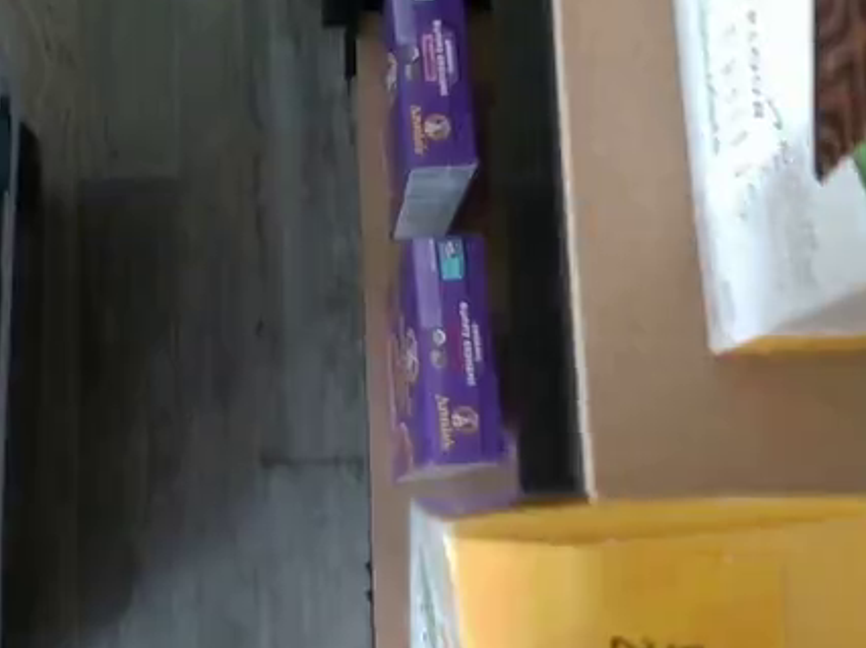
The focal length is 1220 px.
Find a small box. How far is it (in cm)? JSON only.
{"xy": [429, 131], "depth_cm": 76.9}
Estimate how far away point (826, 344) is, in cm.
26.8
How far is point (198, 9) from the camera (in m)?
1.088
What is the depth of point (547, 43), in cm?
31.2
